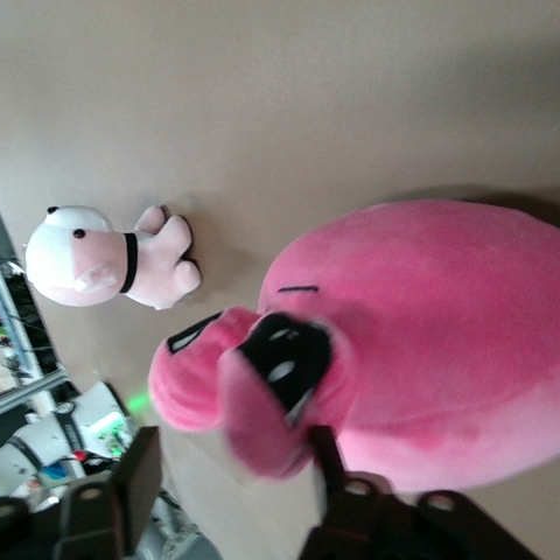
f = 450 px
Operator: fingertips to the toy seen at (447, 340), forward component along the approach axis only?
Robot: 0.4 inches.
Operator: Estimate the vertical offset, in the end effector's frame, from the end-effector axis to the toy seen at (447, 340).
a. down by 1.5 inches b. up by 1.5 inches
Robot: b. up by 1.5 inches
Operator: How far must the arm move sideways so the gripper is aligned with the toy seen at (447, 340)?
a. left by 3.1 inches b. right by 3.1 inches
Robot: b. right by 3.1 inches
